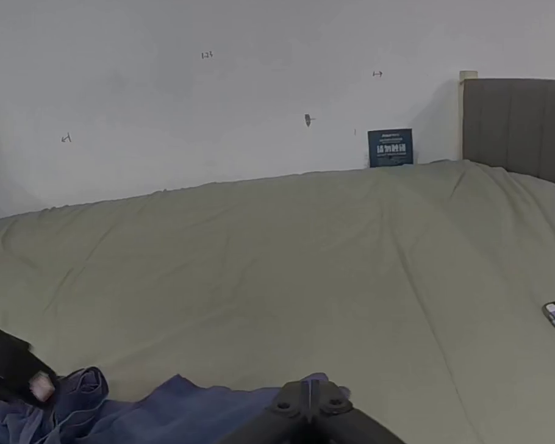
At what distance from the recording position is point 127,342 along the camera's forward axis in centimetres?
42.7

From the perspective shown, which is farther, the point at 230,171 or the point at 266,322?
the point at 230,171

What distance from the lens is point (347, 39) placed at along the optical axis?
3.732 ft

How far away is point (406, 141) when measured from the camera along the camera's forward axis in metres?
1.262

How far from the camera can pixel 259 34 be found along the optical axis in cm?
113.6

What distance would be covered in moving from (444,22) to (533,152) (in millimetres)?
696

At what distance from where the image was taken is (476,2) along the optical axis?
3.435 feet

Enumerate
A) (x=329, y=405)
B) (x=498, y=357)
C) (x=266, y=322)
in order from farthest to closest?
(x=266, y=322) > (x=498, y=357) > (x=329, y=405)

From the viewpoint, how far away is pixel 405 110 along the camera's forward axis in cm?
122.2

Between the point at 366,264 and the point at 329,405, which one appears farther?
the point at 366,264

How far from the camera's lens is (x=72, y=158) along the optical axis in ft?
4.227

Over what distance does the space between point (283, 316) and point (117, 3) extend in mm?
1315

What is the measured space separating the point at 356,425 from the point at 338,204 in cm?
75.6

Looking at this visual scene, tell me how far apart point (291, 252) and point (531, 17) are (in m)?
1.466

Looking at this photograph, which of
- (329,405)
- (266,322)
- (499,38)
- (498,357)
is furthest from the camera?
(499,38)

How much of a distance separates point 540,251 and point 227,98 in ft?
3.600

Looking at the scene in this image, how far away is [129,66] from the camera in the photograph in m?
1.171

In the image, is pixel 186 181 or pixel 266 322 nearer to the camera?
pixel 266 322

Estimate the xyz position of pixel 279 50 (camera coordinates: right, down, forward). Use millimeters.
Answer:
(-4, -617, 1157)

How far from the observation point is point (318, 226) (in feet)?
2.327

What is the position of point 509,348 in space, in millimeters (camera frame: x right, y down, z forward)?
(266, 145, 321)

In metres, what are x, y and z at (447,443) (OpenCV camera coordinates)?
(0.146, 0.195, 0.237)

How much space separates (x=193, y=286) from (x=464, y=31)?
1.333 meters
